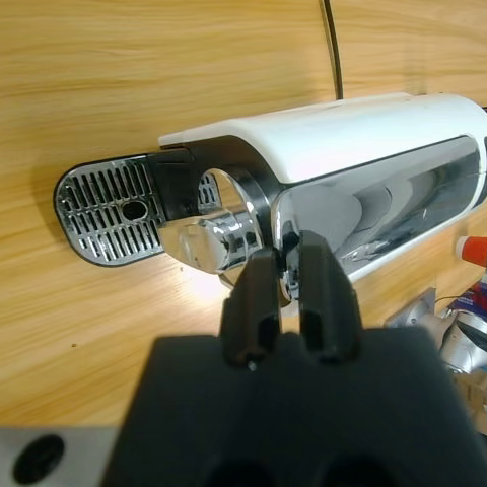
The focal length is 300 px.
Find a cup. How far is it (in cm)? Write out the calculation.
Position in the image: (481, 251)
Endpoints: (482, 237), (482, 266)
Size in the image = 266 - 237 = 29 px
Actual size ≈ 6.6 cm
Distance = focal length * actual size / size in the image = 300 * 6.6 / 29 = 68.3 cm
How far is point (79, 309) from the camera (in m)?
0.271
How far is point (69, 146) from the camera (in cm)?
23.4
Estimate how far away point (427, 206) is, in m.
0.186
